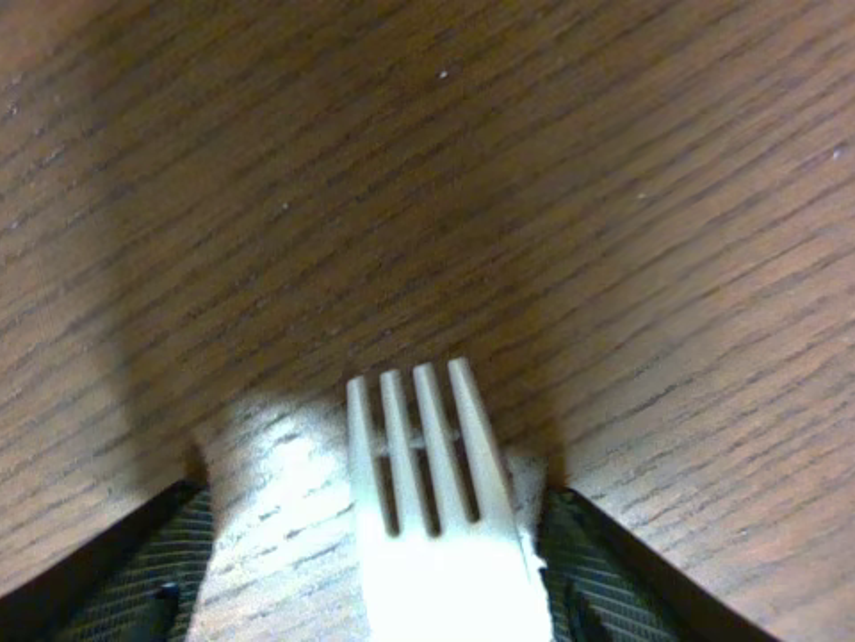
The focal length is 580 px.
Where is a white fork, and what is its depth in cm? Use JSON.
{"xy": [451, 580], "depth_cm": 8.7}
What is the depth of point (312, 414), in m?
0.091
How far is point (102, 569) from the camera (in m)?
0.069
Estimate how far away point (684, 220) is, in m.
0.080
